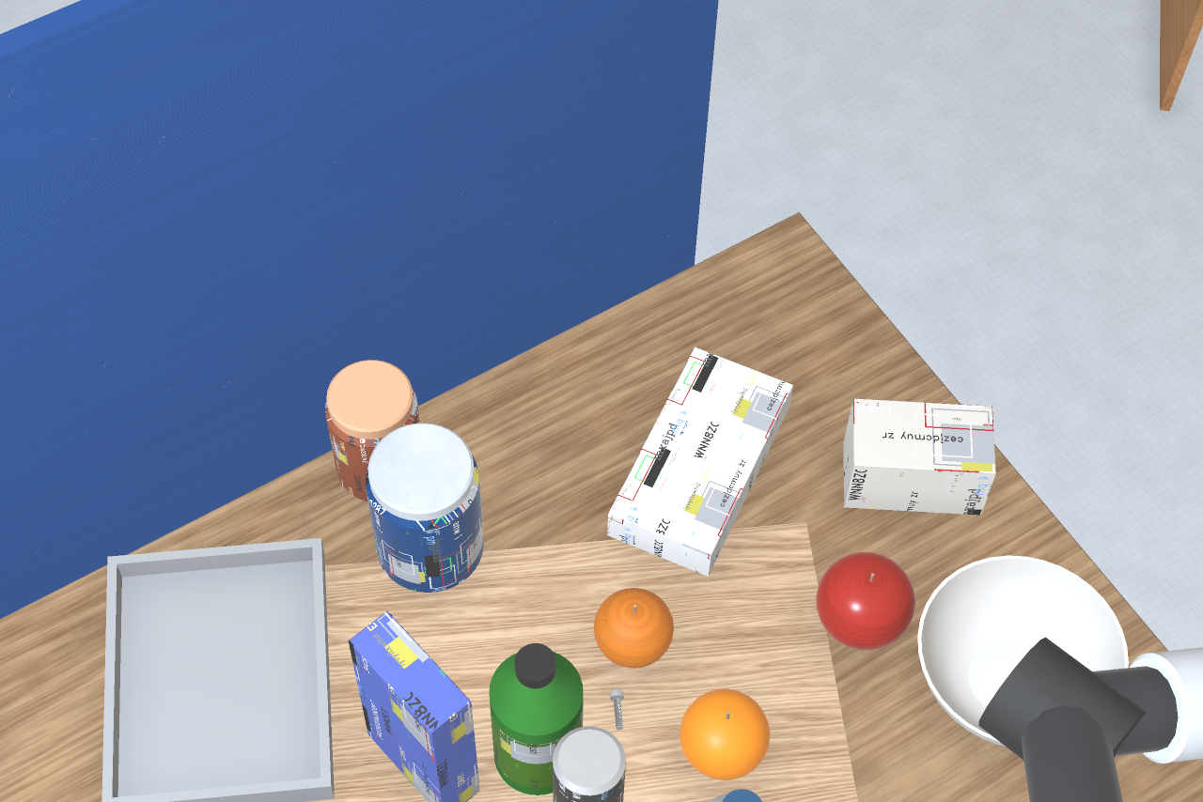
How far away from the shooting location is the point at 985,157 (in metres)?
2.825

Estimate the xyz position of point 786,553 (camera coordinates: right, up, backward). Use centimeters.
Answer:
(15.5, -12.8, -171.1)

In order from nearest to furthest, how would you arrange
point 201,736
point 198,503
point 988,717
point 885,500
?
point 988,717, point 201,736, point 885,500, point 198,503

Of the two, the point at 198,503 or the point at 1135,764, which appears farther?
the point at 198,503

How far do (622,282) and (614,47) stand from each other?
0.382 metres

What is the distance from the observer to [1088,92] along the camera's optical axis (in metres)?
2.890

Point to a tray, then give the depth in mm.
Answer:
[218,675], 1641 mm

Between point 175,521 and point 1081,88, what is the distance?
59.55 inches

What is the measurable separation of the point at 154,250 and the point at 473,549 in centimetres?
36.5

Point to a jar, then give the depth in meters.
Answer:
(366,416), 1.637 meters

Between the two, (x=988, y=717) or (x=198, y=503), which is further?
(x=198, y=503)

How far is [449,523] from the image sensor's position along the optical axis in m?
1.592

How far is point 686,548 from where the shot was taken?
5.492ft

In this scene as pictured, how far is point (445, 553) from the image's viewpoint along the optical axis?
5.345ft

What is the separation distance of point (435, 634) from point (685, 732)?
9.07 inches

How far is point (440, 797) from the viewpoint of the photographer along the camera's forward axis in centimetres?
154.3

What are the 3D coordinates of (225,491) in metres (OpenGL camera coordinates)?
(-0.377, -0.091, -2.040)

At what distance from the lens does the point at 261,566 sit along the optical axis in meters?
1.693

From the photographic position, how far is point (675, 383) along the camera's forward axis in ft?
5.902
